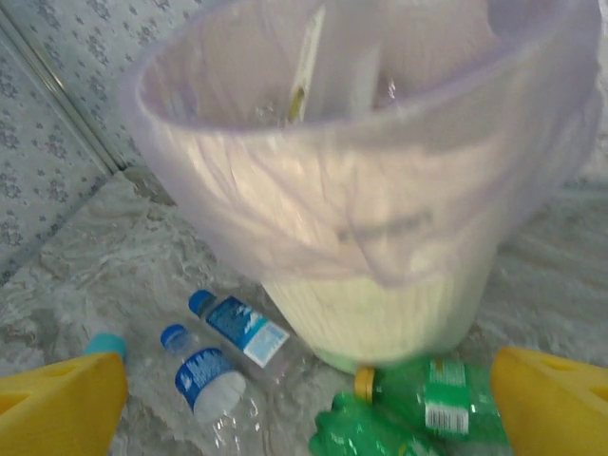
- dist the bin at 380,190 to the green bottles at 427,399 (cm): 20.9
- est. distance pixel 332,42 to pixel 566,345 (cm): 34.7
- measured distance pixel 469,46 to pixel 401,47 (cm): 6.7
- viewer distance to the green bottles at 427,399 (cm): 28.9
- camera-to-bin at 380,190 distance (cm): 16.0
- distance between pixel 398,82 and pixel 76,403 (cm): 37.8
